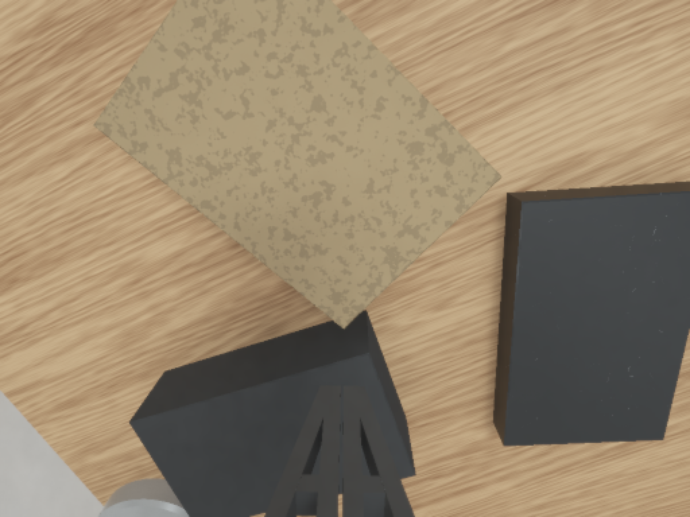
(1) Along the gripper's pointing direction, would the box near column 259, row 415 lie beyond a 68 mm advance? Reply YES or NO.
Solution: YES
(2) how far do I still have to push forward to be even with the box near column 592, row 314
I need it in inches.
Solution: 4.8 in
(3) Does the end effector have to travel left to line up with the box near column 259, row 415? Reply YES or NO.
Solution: YES
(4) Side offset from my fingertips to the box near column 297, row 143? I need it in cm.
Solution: 2.0 cm to the left
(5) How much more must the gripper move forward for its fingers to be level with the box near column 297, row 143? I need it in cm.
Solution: 10.7 cm
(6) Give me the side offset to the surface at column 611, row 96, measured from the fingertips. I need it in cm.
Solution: 13.4 cm to the right
